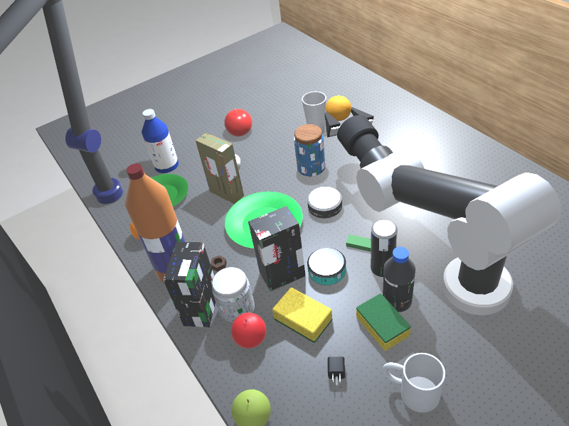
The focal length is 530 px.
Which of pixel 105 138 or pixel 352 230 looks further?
pixel 105 138

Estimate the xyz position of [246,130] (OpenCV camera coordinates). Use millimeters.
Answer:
(-110, -239, 1540)

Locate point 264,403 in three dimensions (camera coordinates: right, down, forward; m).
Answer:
(-0.036, 0.335, 0.936)

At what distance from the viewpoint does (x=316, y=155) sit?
1365 mm

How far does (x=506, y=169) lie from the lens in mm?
1359

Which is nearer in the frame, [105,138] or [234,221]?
[234,221]

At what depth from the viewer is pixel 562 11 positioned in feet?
3.640

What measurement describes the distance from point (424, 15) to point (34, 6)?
95.8 cm

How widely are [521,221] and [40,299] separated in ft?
4.954

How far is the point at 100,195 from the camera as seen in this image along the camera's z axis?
1.405 meters

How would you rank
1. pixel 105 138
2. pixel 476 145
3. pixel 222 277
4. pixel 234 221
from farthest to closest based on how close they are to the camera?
pixel 105 138
pixel 476 145
pixel 234 221
pixel 222 277

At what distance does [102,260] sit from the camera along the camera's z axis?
2179 millimetres

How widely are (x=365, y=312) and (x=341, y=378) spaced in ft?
0.457

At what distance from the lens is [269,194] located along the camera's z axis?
1.361 metres

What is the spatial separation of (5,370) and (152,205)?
381mm

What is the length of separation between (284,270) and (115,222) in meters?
0.503

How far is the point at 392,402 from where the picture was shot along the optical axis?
38.11 inches

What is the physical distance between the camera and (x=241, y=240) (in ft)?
4.152

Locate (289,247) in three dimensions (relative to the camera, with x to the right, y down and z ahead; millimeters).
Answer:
(10, 71, 1100)

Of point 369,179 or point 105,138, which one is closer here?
point 369,179

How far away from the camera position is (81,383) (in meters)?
1.576

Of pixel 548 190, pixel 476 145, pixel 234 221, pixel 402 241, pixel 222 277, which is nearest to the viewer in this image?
pixel 548 190

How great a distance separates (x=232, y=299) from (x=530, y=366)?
57.7 centimetres
